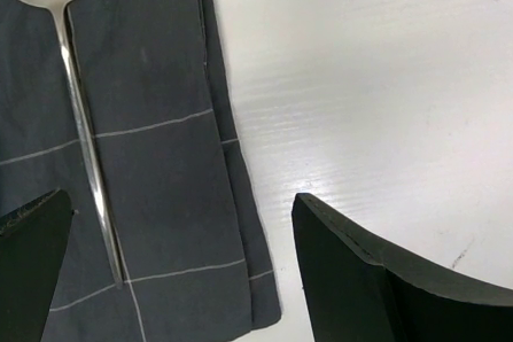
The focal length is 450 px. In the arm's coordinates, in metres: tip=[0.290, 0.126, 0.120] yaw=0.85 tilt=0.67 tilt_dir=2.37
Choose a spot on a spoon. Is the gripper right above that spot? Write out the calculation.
Spoon: pixel (78, 93)
Where the gripper would land: (181, 143)
Gap right in the image ≈ -0.055 m
Gap up in the image ≈ 0.028 m
Image right, in the arm's axes = (cos(yaw), sin(yaw)) = (cos(0.85), sin(0.85)) = (0.660, 0.751)
Image up, in the arm's axes = (-sin(yaw), cos(yaw)) = (-0.751, 0.660)
Move = gap right × image right + gap up × image up = -0.055 × (0.660, 0.751) + 0.028 × (-0.751, 0.660) = (-0.057, -0.023) m
Goal = tip + move = (0.290, 0.126) + (-0.057, -0.023) = (0.233, 0.103) m
Distance to move = √((-0.057)² + (-0.023)²) = 0.061 m
Lined up (within 0.02 m)? 0.061 ≥ 0.02, so no
